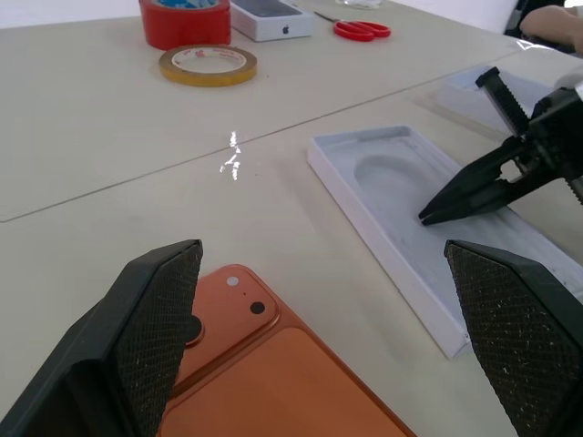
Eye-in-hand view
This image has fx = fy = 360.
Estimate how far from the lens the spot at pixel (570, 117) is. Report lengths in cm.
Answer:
19.2 cm.
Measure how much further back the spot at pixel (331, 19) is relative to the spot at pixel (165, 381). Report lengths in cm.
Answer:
52.7 cm.
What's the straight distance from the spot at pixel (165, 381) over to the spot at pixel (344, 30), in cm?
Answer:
60.8 cm.
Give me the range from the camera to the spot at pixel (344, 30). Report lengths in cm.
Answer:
56.6 cm.
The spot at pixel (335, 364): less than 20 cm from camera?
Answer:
Yes.
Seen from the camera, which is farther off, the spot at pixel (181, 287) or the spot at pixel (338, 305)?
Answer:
The spot at pixel (338, 305).
